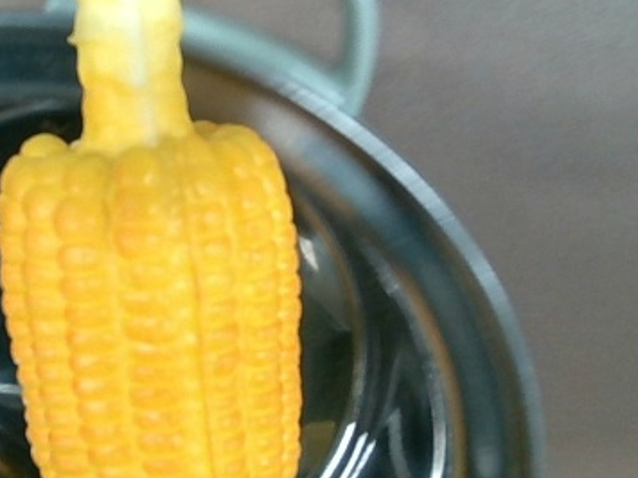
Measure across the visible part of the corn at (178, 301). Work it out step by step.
Real size ~ 5.0 cm
Opposite edges: (6, 317), (301, 290)
Size in pixels = sqrt((301 - 6)**2 + (317 - 290)**2) = 296 px
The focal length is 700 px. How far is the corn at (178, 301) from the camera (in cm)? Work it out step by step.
Distance = focal length * real size / size in pixels = 700 * 5.0 / 296 = 11.8 cm
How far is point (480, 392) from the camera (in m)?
0.17
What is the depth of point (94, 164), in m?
0.11
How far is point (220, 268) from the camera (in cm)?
11.0
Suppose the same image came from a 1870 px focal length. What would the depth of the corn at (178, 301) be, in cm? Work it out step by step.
Distance = focal length * real size / size in pixels = 1870 * 5.0 / 296 = 31.6 cm
